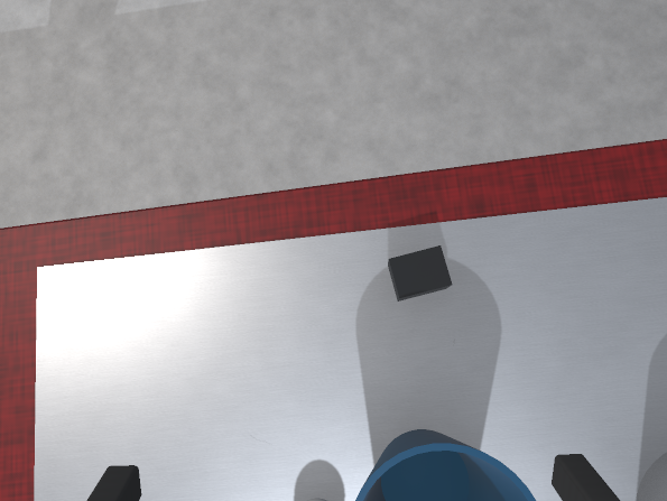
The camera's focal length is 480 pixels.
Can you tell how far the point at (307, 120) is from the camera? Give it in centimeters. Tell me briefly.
The depth is 120.0 cm.
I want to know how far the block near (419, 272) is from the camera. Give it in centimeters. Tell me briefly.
28.7 cm, roughly.
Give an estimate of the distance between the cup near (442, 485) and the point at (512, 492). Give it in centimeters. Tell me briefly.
That's roughly 8.3 cm.
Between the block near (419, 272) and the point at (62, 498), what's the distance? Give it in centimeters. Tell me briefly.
Around 27.0 cm.
